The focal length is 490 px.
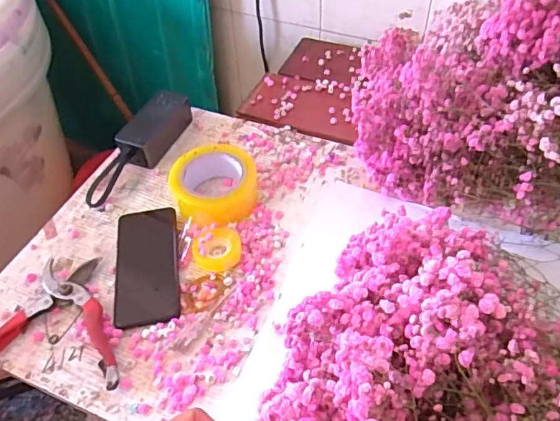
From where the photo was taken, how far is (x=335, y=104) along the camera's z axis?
32.12 inches

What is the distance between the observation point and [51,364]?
54.1 cm

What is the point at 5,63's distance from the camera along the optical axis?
3.009 ft

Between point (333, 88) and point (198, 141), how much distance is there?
25.4 cm

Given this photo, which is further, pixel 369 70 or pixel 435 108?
pixel 369 70

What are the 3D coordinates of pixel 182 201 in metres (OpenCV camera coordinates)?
(-0.126, -0.012, 0.636)

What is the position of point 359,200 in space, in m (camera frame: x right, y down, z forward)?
(0.108, -0.014, 0.673)

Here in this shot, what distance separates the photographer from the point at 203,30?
1.079m

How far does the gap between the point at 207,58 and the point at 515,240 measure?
793 mm

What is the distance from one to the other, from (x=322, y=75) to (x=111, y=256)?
1.607ft

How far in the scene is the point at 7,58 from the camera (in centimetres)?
92.1

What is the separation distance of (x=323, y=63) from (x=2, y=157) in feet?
2.211

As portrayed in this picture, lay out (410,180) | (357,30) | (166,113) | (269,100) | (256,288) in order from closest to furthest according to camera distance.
(256,288) → (410,180) → (166,113) → (269,100) → (357,30)

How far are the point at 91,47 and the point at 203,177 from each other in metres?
0.832

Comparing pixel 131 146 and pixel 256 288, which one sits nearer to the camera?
pixel 256 288

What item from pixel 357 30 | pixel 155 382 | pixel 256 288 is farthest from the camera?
pixel 357 30

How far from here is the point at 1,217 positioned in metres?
1.082

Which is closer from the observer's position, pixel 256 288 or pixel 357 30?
pixel 256 288

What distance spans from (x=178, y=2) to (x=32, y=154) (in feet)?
1.529

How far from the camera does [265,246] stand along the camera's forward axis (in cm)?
62.5

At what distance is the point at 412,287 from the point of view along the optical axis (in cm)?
38.7

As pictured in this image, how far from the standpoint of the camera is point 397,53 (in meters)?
0.809

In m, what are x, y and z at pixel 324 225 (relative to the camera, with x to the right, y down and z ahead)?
(0.059, 0.020, 0.651)
